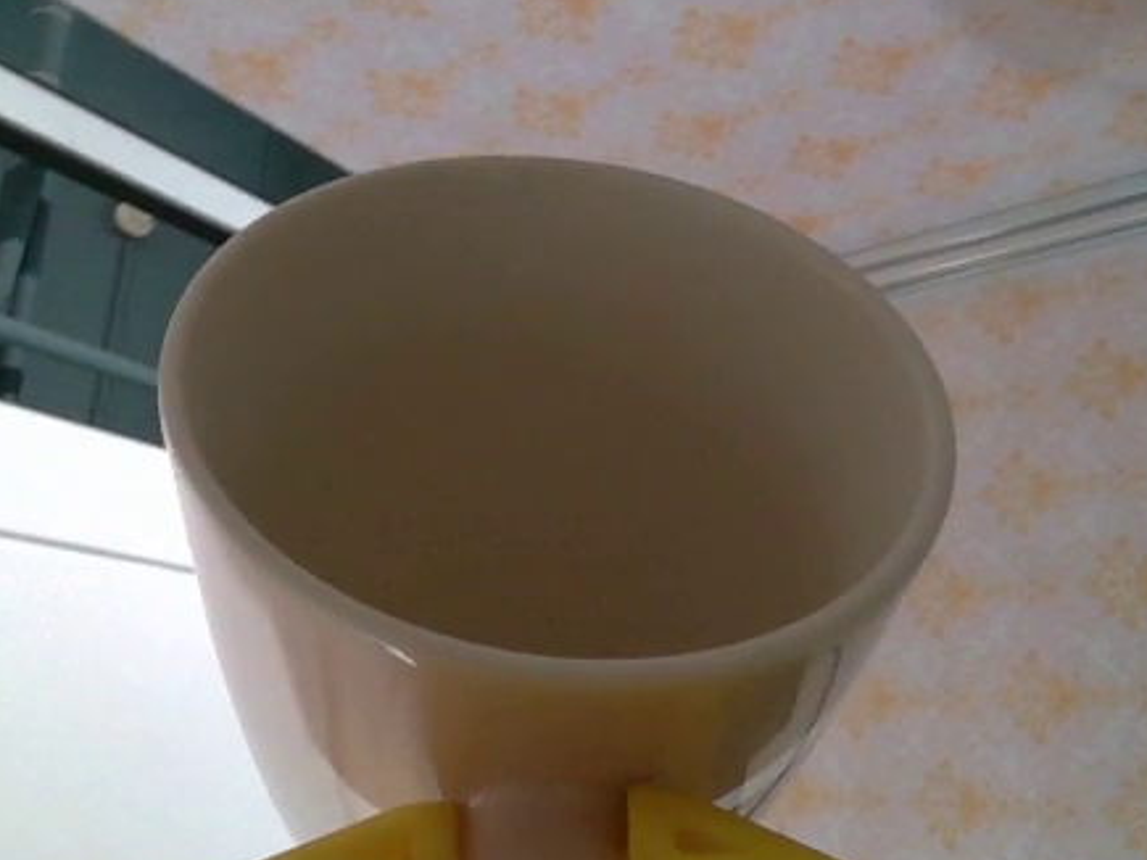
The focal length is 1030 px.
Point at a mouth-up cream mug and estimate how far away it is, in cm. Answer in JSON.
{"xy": [562, 462], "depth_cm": 15.2}
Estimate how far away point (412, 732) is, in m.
0.086
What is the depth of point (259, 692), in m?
0.099
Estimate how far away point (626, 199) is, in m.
0.133
